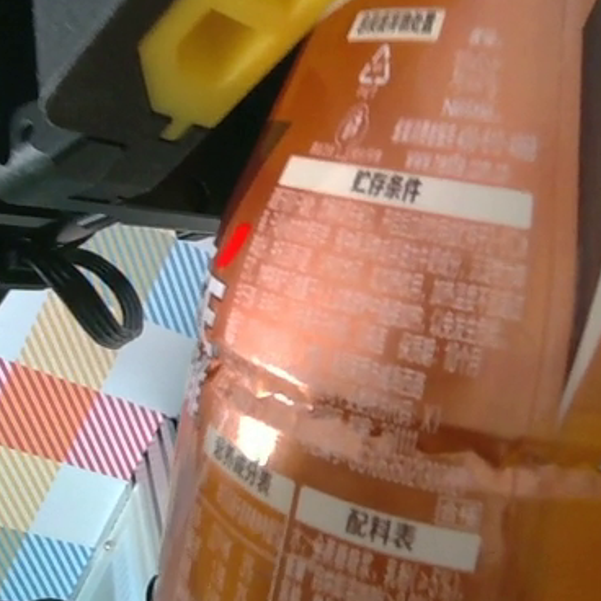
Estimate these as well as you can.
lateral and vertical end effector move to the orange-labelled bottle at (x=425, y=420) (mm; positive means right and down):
(15, -32)
